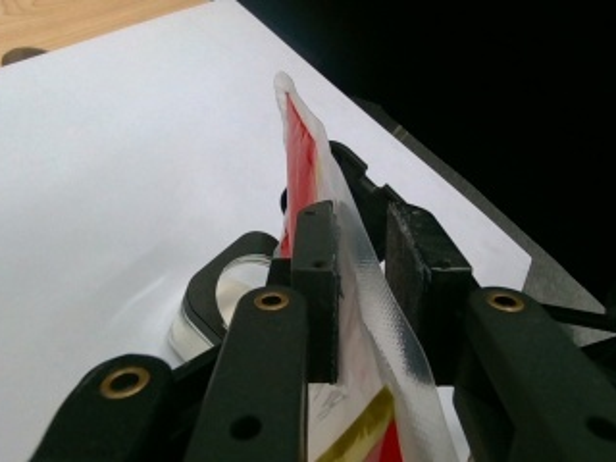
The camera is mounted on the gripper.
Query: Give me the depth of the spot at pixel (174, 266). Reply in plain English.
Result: In this image, the depth of the spot at pixel (174, 266) is roughly 32.4 cm.
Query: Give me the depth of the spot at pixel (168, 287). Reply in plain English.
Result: In this image, the depth of the spot at pixel (168, 287) is roughly 31.4 cm.
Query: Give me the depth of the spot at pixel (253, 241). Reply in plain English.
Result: In this image, the depth of the spot at pixel (253, 241) is roughly 26.7 cm.
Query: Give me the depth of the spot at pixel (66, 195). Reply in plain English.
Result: In this image, the depth of the spot at pixel (66, 195) is roughly 31.7 cm.
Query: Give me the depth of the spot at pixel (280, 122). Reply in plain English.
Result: In this image, the depth of the spot at pixel (280, 122) is roughly 44.6 cm.
